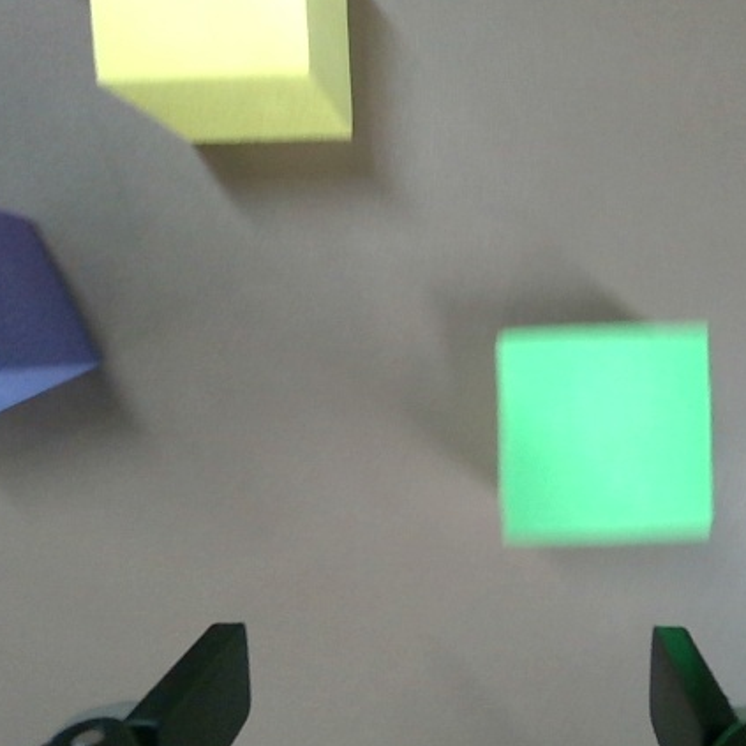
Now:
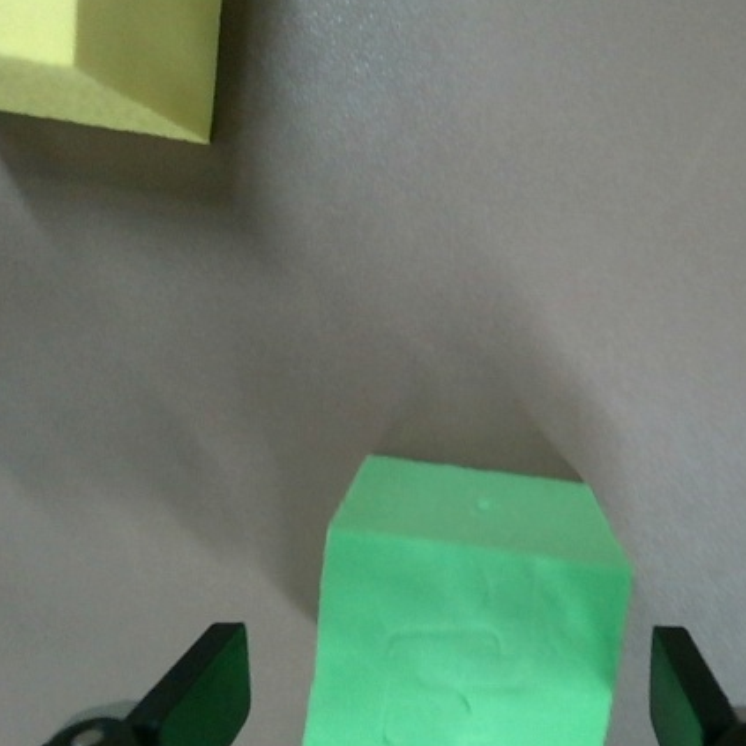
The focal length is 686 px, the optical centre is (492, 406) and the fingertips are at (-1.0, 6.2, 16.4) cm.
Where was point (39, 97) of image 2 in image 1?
[254, 117]
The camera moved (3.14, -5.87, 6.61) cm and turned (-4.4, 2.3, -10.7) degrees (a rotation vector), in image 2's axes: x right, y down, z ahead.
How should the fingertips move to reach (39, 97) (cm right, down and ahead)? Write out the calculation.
Match in image 1: (254, 117)
Lens distortion: small
Corrected for the turn = (254, 117) rotated by (4.4, -2.3, 10.7) degrees = (279, 4)
Shift in x = 279 - 39 = 240 px
Pixels from centre = 279 - 492 = -213 px
Depth = (focal length × move right - pixels from centre × move ahead) / shift = (686 × 3.14 - (-213) × 6.61) / 240 = (2154.04 - (-1407.93)) / 240 = 3561.97 / 240 = 14.8 cm
Right of the camera = (x - centre x) × depth / focal length = (39 - 492) × 14.8 / 686 = -9.8 cm
Down from the camera = (y - centre y) × depth / focal length = (97 - 406) × 14.8 / 686 = -6.7 cm
From the fingertips = (right, down, depth) - fingertips = (-9.8, -6.7, 14.8) - (-1.0, 6.2, 16.4) = (-8.8, -12.9, -1.6) cm
Between the fingers? no
